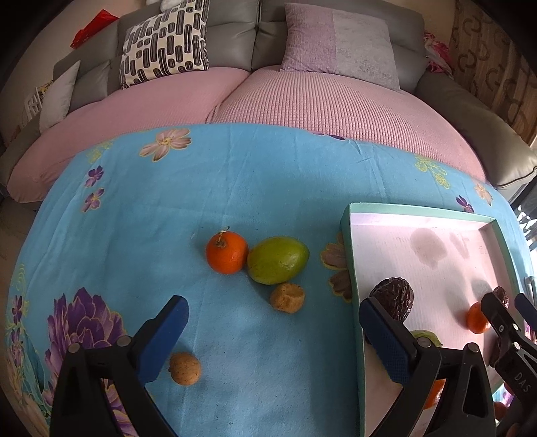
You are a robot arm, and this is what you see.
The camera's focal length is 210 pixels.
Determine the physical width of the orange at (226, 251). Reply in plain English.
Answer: Side to side, the width of the orange at (226, 251) is about 35 mm.
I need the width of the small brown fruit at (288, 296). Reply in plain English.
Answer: Width-wise, the small brown fruit at (288, 296) comes in at 25 mm.
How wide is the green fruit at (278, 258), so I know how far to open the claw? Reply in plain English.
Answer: The span of the green fruit at (278, 258) from edge to edge is 35 mm.
